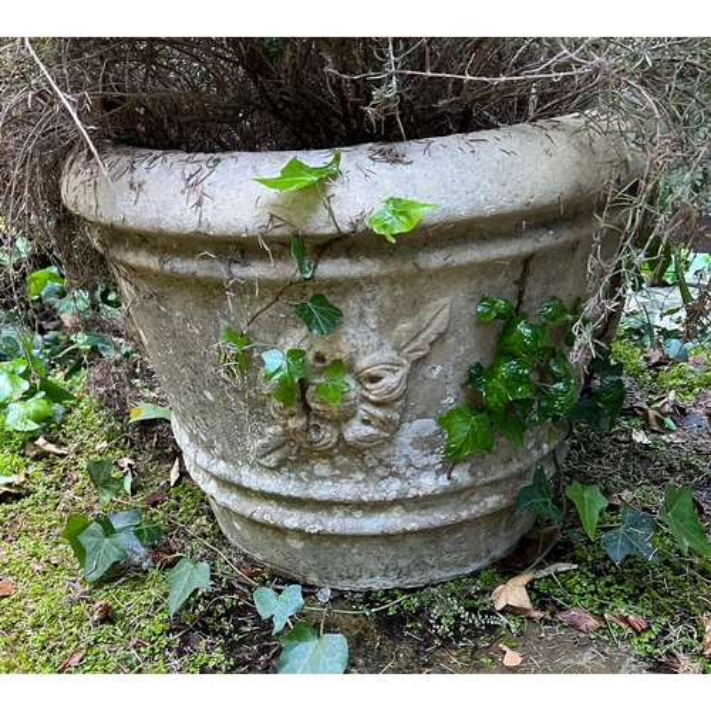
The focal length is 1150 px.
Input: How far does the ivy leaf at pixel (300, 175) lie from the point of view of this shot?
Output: The depth is 98.5 cm.
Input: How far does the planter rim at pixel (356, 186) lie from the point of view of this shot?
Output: The depth is 100.1 cm.
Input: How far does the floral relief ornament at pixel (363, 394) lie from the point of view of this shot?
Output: The depth is 109.6 cm.
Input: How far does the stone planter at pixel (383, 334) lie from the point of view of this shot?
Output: The depth is 107.4 cm.
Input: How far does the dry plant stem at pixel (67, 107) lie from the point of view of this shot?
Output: The depth is 100.9 cm.
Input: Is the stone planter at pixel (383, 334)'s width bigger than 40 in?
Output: No.
